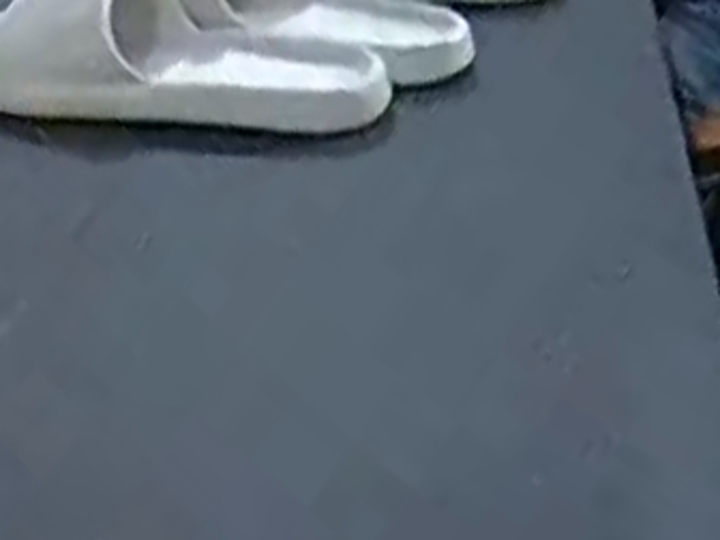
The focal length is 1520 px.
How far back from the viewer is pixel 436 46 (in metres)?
0.863

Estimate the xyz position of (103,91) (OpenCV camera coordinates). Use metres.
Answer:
(-0.137, -0.096, 0.805)

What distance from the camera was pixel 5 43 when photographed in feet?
2.745

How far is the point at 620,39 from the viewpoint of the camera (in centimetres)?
99.3

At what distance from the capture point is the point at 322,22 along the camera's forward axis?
925 mm

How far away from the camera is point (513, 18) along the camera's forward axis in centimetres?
96.2

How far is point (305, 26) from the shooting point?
3.029 feet

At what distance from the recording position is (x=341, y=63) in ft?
2.798

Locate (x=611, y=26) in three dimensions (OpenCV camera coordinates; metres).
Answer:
(0.163, -0.158, 1.014)

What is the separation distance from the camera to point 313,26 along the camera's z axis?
3.024ft

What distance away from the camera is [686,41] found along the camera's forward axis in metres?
1.482
